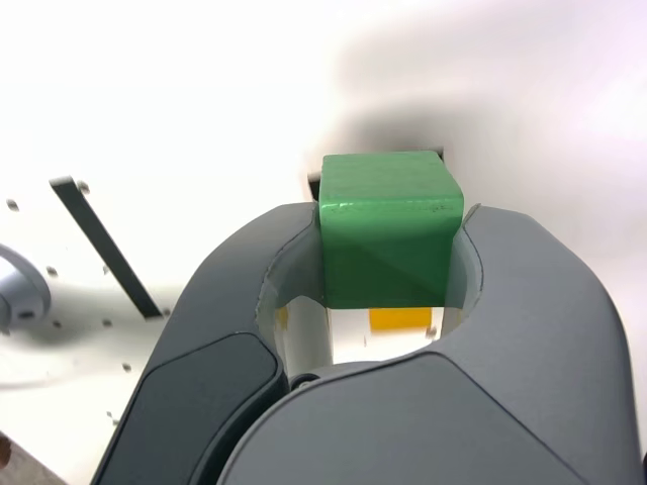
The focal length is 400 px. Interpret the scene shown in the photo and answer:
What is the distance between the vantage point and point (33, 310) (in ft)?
1.162

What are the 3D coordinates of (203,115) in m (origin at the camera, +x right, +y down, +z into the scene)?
(-0.078, -0.086, 0.264)

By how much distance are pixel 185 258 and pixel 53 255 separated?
115 millimetres

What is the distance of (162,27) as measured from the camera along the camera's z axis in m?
0.234

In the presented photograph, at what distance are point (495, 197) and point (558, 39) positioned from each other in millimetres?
107

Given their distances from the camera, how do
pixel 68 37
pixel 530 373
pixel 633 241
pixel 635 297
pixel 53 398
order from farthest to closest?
pixel 53 398, pixel 635 297, pixel 633 241, pixel 68 37, pixel 530 373

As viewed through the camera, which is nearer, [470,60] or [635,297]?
[470,60]

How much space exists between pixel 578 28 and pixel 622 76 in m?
0.045

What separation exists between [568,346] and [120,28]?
0.276 meters

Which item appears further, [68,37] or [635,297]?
[635,297]

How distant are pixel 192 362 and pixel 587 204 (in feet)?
1.054

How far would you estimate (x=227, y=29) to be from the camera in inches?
9.22

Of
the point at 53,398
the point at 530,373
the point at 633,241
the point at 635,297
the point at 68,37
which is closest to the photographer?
the point at 530,373

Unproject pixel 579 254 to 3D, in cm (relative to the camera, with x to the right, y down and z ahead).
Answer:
(21.3, 0.9, 32.1)

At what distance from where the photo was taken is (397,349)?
39.2 centimetres

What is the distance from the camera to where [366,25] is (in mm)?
231

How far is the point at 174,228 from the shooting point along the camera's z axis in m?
0.316

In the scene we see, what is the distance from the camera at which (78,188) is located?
0.298m

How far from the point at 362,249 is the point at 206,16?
19.8cm

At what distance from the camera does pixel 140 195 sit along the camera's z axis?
0.984 ft

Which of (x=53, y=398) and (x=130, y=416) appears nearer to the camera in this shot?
(x=130, y=416)

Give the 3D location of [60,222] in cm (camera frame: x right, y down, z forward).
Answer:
(-21.0, -1.6, 31.6)

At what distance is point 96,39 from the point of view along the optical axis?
239 millimetres
